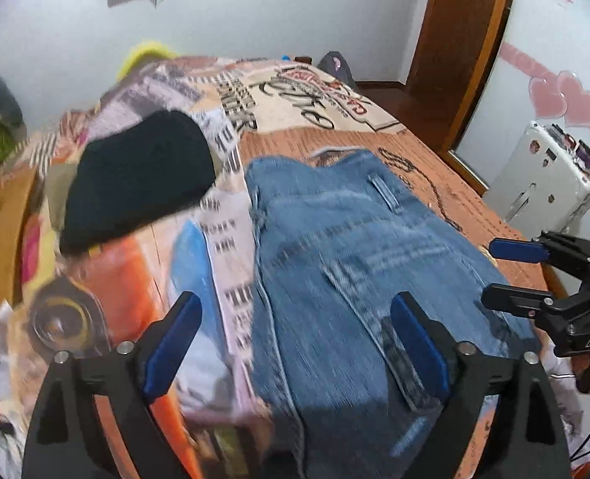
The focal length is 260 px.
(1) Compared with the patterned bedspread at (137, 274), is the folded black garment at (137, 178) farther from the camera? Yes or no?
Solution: Yes
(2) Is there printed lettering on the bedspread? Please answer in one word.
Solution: Yes
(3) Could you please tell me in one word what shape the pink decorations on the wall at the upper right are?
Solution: Hearts
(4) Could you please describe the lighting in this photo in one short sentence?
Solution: The scene is brightly and fairly evenly lit.
